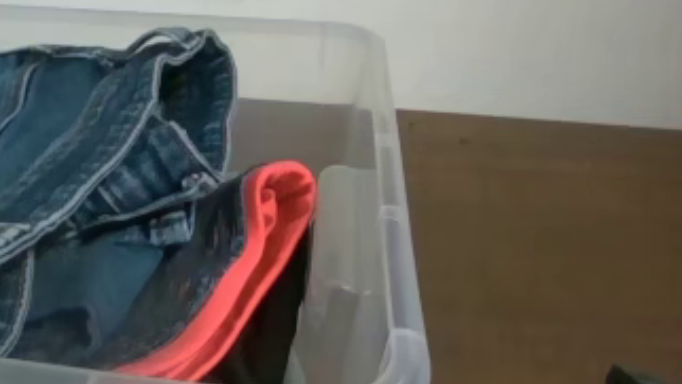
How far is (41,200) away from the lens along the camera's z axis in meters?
0.221

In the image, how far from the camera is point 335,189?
0.294 meters

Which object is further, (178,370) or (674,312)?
(674,312)

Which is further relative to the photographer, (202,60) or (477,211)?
(477,211)

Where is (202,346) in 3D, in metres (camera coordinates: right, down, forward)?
(-0.047, 0.053, 0.232)

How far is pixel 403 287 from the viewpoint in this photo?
7.24 inches

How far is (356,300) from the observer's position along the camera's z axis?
0.215 m

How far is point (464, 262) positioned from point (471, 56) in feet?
0.789

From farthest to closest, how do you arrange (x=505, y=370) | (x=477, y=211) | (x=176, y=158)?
(x=477, y=211) → (x=505, y=370) → (x=176, y=158)

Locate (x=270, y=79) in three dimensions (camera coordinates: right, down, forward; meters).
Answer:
(-0.040, -0.063, 0.383)

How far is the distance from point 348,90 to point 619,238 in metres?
0.218

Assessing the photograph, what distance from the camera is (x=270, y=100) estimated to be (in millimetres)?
388

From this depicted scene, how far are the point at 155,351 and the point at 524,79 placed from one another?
48.5cm

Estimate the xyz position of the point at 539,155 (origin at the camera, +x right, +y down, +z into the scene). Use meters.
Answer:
(0.152, -0.029, 0.578)

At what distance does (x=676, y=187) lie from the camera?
0.552 metres

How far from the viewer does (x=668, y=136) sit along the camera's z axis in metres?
0.633

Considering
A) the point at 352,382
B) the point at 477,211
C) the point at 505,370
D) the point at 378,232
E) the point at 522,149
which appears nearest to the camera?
the point at 352,382

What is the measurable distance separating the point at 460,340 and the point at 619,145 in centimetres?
30.9

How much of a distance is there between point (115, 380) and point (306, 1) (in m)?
0.491

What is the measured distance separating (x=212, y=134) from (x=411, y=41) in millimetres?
345

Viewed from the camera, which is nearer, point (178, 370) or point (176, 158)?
point (178, 370)

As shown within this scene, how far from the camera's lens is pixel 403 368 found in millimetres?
160

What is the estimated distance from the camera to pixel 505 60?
61.9cm
